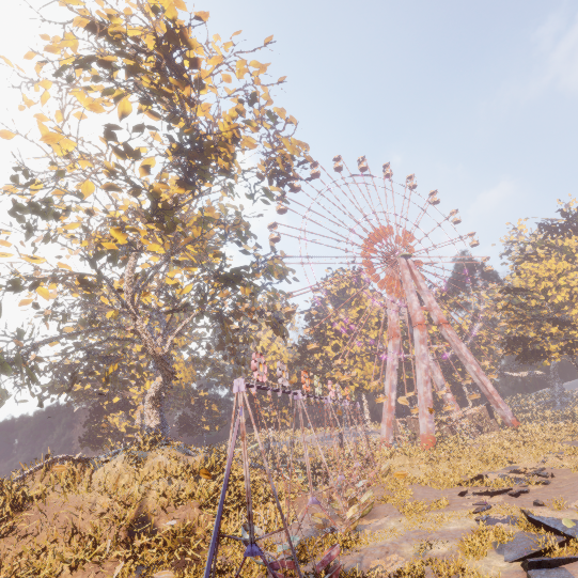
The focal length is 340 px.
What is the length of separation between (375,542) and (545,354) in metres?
35.4

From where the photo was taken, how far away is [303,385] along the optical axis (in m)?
17.9

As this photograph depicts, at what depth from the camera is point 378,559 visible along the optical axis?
12.2 m

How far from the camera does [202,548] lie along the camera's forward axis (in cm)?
1558

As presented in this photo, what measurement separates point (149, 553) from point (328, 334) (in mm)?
44456

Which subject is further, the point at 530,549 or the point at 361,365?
the point at 361,365

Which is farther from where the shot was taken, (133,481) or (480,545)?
(133,481)

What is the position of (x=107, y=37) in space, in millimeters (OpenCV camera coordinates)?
(-7782, -10798, 14791)

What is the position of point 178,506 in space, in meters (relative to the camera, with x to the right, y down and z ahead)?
(-5.45, 10.84, 17.35)

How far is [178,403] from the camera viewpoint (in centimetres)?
6476

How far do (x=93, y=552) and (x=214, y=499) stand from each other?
5392mm

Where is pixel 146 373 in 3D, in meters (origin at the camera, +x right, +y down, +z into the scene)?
(-19.38, 11.54, 47.64)

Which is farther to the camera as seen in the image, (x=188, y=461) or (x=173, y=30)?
(x=188, y=461)

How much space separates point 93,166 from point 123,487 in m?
16.8

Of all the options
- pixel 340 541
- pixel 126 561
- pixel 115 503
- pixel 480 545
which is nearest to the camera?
pixel 480 545

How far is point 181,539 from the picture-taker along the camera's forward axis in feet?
50.0

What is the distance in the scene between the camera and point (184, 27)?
14705 millimetres

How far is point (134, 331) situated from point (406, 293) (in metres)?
38.5

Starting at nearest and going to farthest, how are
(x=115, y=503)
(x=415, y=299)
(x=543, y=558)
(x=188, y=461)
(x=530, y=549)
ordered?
(x=543, y=558) < (x=530, y=549) < (x=115, y=503) < (x=188, y=461) < (x=415, y=299)

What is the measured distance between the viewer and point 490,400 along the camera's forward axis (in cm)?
4518

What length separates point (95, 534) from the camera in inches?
625

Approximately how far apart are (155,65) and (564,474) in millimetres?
31025

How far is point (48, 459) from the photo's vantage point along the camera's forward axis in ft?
69.2
